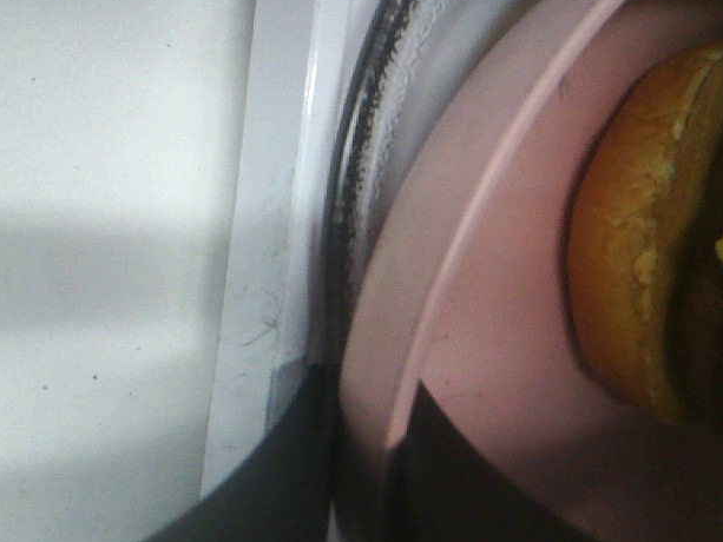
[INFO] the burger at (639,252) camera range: 13cm
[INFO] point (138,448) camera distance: 16cm
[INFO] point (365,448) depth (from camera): 9cm
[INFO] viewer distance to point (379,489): 9cm
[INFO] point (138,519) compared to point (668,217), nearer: point (668,217)
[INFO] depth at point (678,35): 14cm
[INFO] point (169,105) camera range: 15cm
